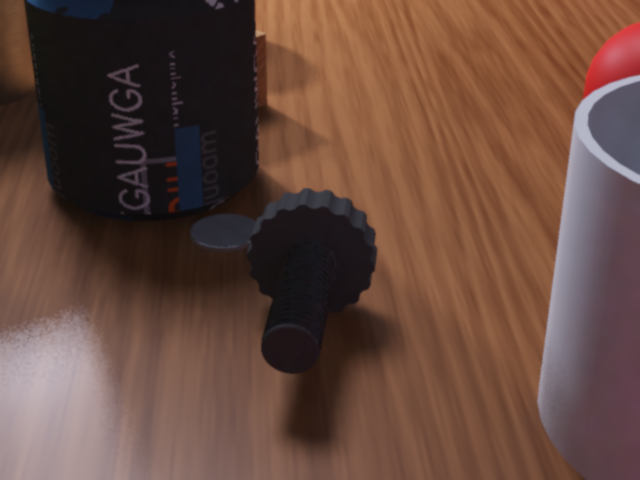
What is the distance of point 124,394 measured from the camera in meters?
0.290

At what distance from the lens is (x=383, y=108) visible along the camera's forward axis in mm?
470

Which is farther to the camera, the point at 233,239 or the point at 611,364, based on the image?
the point at 233,239

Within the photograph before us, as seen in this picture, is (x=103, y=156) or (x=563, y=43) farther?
(x=563, y=43)

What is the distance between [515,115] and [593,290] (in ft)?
0.762

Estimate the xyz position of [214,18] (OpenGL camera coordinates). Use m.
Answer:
(-0.034, 0.072, -0.347)

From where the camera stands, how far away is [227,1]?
0.350 m

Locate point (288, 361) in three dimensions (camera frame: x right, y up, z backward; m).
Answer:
(-0.008, -0.032, -0.277)

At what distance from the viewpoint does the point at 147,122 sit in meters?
0.353

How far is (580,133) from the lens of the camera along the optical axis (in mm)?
244

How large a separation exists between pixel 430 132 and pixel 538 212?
3.11 inches

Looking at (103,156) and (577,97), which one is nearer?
(103,156)

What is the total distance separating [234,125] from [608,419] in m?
0.177

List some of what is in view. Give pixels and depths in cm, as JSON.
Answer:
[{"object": "coin", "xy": [222, 232], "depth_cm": 36.6}]

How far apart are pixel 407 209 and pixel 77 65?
12.6 centimetres

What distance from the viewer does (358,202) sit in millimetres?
391

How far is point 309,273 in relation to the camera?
297 mm

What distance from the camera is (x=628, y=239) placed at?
22.8 cm
